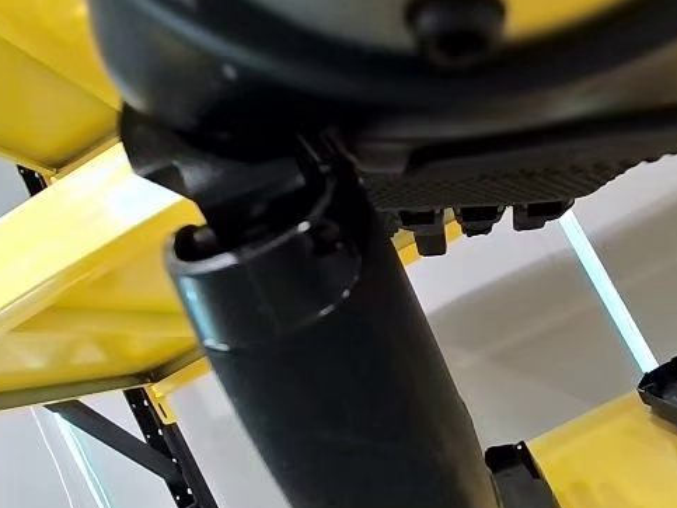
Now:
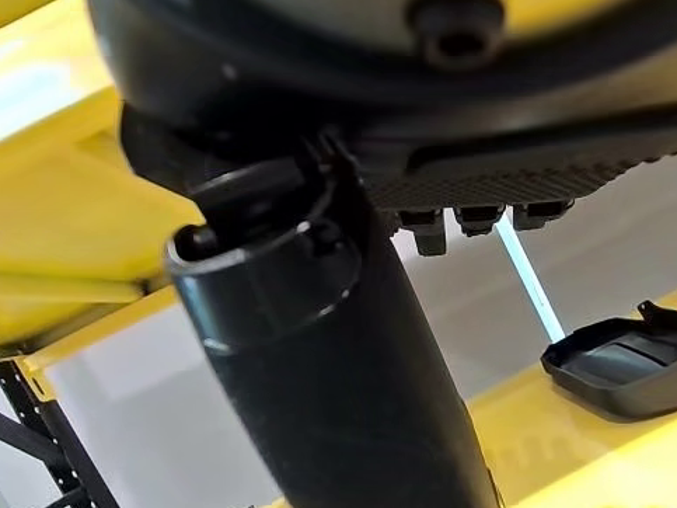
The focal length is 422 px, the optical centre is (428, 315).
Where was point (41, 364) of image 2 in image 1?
[165, 390]
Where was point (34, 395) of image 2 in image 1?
[159, 418]
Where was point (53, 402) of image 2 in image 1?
[174, 424]
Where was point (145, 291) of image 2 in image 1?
hidden
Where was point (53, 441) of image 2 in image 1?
[173, 460]
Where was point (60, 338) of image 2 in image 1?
[182, 367]
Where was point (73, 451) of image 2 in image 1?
[190, 470]
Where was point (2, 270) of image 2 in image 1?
[144, 311]
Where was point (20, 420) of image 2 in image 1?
[146, 440]
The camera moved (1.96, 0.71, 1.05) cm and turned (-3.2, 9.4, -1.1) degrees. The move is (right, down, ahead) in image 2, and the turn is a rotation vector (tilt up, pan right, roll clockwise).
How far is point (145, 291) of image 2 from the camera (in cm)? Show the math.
Match in image 1: hidden, so can't triangulate
Depth ≈ 61.5 cm
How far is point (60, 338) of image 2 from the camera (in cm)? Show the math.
Match in image 1: (182, 367)
Lens distortion: small
Without the rotation = (182, 367) rotated by (3.2, -9.4, 1.1) degrees = (79, 342)
Parallax in x = 79 − 60 = 19 px
Pixels from centre = 79 − 428 = -349 px
Depth = (focal length × move right − pixels from centre × move ahead) ÷ parallax = (422 × 1.96 − (-349) × 1.05) ÷ 19 = (827.12 − (-366.45)) ÷ 19 = 1193.57 ÷ 19 = 62.8 cm
